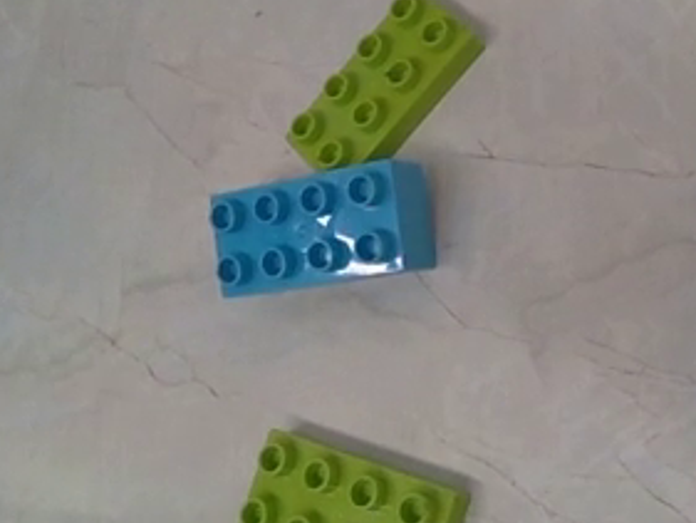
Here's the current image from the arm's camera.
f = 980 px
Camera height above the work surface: 238 mm
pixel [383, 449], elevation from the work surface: 0 mm
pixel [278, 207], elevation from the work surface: 28 mm
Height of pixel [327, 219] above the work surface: 22 mm
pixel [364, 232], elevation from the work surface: 24 mm
